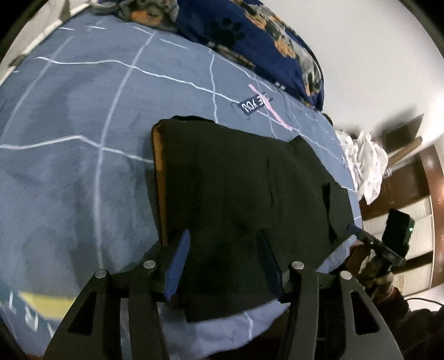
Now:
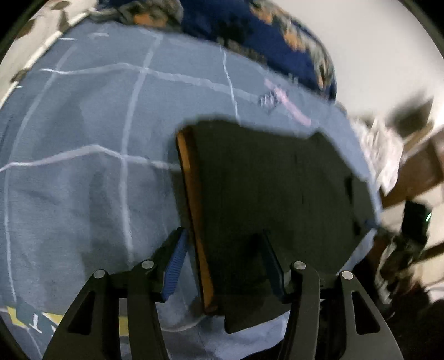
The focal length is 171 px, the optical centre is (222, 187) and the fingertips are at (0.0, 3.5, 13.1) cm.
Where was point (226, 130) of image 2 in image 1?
[200, 129]
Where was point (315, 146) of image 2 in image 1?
[294, 152]
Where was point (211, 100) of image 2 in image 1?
[191, 101]
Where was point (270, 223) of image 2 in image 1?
[238, 223]
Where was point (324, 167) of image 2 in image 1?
[301, 173]
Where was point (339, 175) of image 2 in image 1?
[317, 181]
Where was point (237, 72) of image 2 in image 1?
[222, 76]
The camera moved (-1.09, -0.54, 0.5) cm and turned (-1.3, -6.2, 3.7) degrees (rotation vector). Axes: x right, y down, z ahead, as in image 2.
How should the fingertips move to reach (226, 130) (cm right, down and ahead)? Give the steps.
Match in image 1: (200, 129)
Lens distortion: too large to triangulate
Depth ≈ 12.3 cm
Right of the camera = (x − centre x) × depth ÷ focal length = (226 − 222) × 12.3 ÷ 171 = 0.3 cm
Down from the camera = (y − centre y) × depth ÷ focal length = (130 − 187) × 12.3 ÷ 171 = -4.1 cm
Offset = (right, down, depth) − fingertips = (0.3, -4.1, 12.3) − (0.0, 3.5, 13.1) = (0.3, -7.6, -0.8) cm
Is that point where the fingertips would close? no
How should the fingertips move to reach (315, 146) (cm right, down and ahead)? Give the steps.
Match in image 1: (294, 152)
Lens distortion: too large to triangulate
Depth ≈ 23.5 cm
Right of the camera ≈ 14.7 cm
Down from the camera ≈ -6.4 cm
Offset = (right, down, depth) − fingertips = (14.7, -6.4, 23.5) − (0.0, 3.5, 13.1) = (14.7, -9.9, 10.4) cm
Is that point where the fingertips would close? no
